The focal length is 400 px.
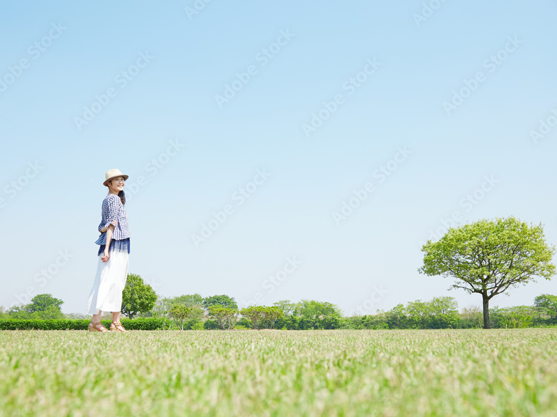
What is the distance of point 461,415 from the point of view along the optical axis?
2.12m

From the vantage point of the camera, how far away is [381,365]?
3.74 m

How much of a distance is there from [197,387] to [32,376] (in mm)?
1487

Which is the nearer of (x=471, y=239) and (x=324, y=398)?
(x=324, y=398)

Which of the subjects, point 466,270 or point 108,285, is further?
point 466,270

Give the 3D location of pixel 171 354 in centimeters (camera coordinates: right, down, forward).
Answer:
(-124, 169, 466)

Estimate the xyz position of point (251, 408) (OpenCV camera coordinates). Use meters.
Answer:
(-0.15, 1.16, 2.31)

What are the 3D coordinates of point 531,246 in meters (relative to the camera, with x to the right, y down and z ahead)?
(19.20, 2.88, 29.30)

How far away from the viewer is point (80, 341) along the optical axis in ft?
21.6

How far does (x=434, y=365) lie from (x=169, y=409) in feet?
7.92

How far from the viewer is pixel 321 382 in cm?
303

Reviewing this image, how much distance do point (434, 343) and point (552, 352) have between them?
1892mm

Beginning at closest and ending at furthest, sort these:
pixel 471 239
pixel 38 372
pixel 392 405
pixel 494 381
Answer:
pixel 392 405 → pixel 494 381 → pixel 38 372 → pixel 471 239

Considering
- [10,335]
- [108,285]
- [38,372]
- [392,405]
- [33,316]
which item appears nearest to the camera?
[392,405]

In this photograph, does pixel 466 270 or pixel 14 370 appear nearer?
pixel 14 370

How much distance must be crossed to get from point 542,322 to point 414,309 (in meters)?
15.5

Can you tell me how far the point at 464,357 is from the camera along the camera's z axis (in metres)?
4.28

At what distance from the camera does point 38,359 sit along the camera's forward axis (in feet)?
14.2

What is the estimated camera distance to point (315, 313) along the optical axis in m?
58.9

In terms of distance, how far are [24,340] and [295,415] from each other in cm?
591

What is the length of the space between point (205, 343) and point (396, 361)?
3406 millimetres

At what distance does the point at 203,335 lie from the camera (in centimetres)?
897

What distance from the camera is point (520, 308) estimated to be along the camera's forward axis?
55197mm
